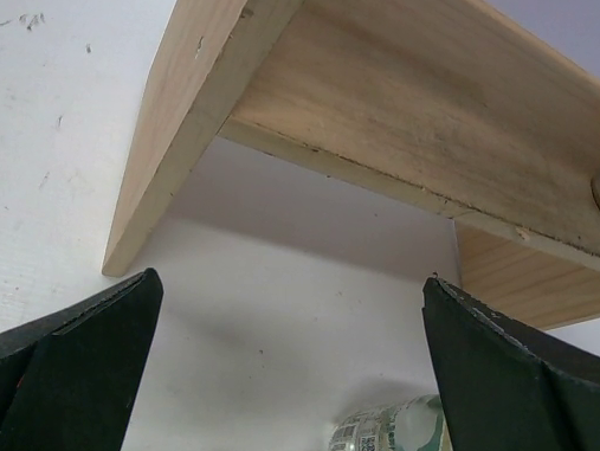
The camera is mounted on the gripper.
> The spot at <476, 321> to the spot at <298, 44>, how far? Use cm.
The 3D distance between the spot at <476, 321> and the spot at <298, 44> comes to 16.7cm.
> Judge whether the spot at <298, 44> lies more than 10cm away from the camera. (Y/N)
Y
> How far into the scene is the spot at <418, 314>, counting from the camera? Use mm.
In this image, the depth of the spot at <418, 314> is roughly 483mm.
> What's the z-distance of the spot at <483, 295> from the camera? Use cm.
Measured from the camera, the spot at <483, 295> is 50.5cm away.
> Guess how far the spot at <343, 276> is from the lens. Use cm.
Measured from the camera, the spot at <343, 276> is 45.4cm away.
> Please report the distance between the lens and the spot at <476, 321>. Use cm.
Measured from the camera, the spot at <476, 321> is 10.4cm away.
